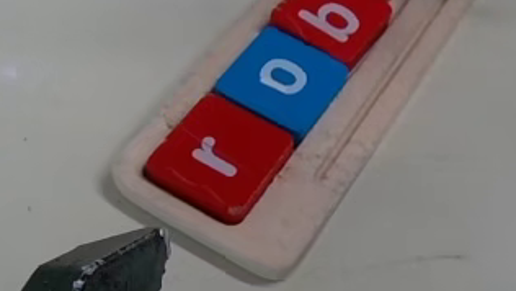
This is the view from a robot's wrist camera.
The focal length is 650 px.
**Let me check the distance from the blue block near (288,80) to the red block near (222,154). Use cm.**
3

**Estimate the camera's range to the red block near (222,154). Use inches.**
7

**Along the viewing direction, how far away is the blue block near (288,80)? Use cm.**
19

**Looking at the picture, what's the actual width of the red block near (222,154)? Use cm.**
3

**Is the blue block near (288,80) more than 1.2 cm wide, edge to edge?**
yes

